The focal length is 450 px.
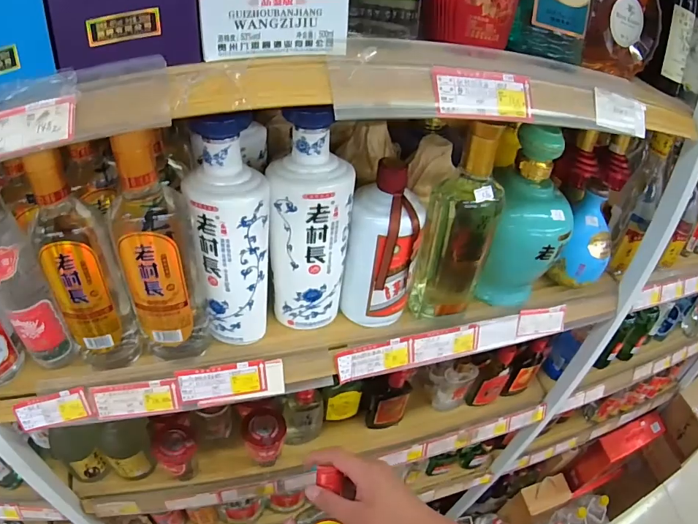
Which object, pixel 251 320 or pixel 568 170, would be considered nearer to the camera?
pixel 251 320

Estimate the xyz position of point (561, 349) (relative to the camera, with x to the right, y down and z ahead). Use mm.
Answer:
(442, 161, 837)

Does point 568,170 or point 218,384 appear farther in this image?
point 568,170

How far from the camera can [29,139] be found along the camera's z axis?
218 millimetres

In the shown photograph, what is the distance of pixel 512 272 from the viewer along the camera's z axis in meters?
0.529

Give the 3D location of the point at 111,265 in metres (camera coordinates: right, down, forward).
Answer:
(-0.219, -0.001, 0.376)

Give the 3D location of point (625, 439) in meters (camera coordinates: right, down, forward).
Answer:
(1.002, 0.565, 1.270)

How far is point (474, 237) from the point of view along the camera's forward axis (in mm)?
463

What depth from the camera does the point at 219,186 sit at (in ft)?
1.169

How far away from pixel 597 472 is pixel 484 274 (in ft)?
4.530

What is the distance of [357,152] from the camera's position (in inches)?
19.57

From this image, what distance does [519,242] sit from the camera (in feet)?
1.684

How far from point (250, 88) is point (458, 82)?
0.501 feet

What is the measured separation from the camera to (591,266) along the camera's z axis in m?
0.564

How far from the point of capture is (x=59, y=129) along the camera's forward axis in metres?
0.224

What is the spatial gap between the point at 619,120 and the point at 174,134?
45.1 cm

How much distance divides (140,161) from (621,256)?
689mm

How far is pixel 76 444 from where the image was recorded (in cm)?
53.5

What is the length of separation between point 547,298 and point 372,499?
1.174ft

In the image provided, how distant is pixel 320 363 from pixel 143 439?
0.319m
